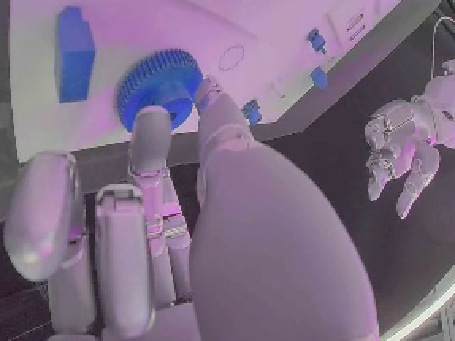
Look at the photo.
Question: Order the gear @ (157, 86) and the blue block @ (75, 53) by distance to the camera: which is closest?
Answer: the blue block

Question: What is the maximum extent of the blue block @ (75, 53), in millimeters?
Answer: ~30 mm

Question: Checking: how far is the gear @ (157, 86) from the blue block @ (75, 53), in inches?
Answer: ~2.5 in

